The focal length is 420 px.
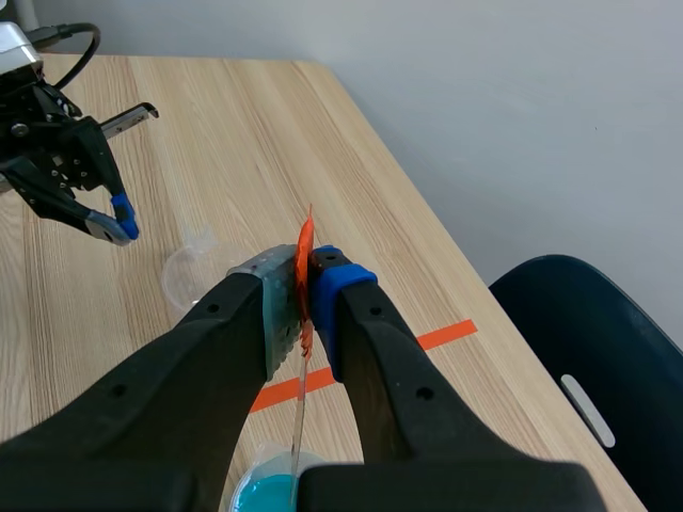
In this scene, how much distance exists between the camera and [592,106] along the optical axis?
85.0cm

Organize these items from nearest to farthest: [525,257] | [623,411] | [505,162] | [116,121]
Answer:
[116,121] → [623,411] → [505,162] → [525,257]

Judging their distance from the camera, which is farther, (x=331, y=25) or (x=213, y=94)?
(x=331, y=25)

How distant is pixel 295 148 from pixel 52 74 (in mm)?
394

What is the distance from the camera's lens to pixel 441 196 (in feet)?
3.613

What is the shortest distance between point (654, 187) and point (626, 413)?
0.644 m

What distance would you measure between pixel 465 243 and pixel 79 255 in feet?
3.241

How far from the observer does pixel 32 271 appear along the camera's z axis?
0.453 metres

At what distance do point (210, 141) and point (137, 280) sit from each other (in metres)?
0.274

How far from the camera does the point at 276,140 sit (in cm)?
70.2

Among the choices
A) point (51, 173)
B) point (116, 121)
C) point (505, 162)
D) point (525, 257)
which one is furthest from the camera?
point (525, 257)

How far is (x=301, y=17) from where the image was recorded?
0.827 meters

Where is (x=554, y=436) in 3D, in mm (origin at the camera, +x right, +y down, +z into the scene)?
(252, 223, 502)

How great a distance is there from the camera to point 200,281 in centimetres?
47.2

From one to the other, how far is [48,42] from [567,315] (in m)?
0.666

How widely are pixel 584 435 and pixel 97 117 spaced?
806 mm

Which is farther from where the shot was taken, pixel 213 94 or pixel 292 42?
pixel 292 42

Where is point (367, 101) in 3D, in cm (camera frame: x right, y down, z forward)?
(4.5, -34.3, 93.9)

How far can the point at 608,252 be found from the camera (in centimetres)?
113.6

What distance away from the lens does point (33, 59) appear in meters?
0.240

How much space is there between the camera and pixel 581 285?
1.992 feet

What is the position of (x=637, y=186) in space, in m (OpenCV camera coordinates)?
(0.681, -0.159, 0.967)

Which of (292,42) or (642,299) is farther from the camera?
(642,299)
